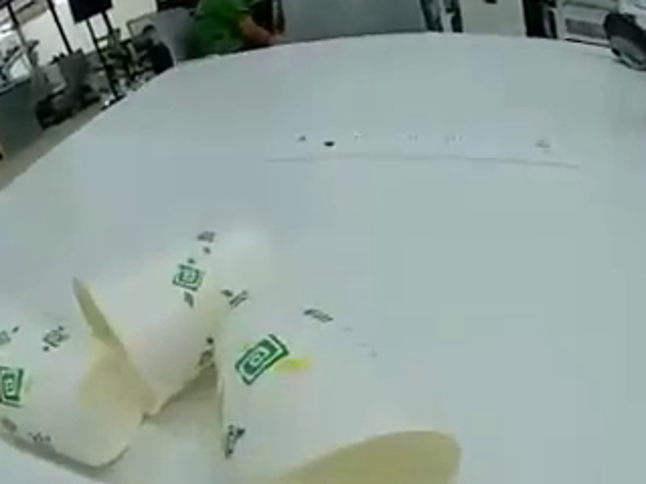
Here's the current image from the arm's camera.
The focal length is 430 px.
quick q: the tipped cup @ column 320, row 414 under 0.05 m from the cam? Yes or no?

No.

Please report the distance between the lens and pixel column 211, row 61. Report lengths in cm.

93.4 cm.

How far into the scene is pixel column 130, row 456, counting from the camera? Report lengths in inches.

6.4 in.

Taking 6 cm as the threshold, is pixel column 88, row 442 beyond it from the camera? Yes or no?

Yes.

